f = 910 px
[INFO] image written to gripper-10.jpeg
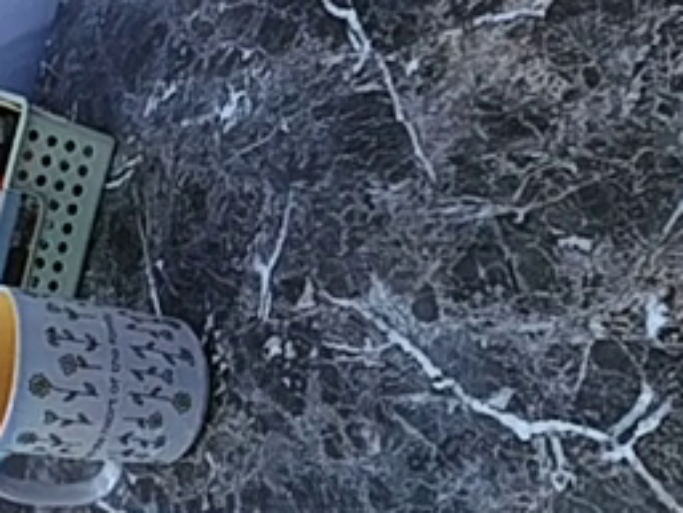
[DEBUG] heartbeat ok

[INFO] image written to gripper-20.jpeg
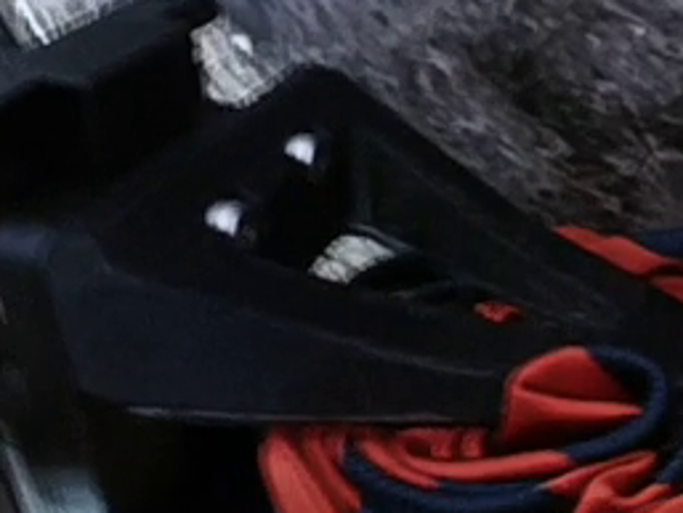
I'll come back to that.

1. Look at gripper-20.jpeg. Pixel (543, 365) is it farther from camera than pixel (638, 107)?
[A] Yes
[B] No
B
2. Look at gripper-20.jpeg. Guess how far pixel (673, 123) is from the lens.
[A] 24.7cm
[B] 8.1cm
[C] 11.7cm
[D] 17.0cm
C
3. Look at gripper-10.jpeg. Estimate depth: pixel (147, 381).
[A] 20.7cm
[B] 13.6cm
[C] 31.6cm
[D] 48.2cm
D
